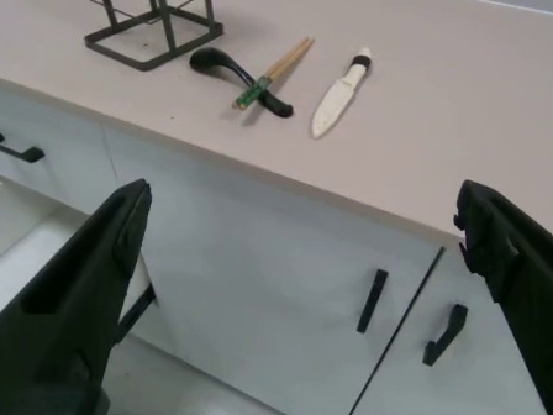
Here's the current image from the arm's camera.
- How far into the scene is the spot at pixel column 214, row 324, counting from the camera? A rough figure will do. Reply in plain English.
- It's roughly 71 centimetres from the lens.
- nearer the camera? the spot at pixel column 157, row 305 or the spot at pixel column 431, row 178
Reply in plain English.
- The spot at pixel column 431, row 178 sits closer.
- camera distance: the spot at pixel column 205, row 350 less than the spot at pixel column 305, row 130?
- Nope
- Distance of the spot at pixel column 503, row 155 from the lens? A rough figure will do. Reply in plain English.
- Estimated at 41 centimetres.
- What's the distance from my viewpoint to the spot at pixel column 167, row 298? A rough figure will do. Reply in plain English.
- Around 73 centimetres.
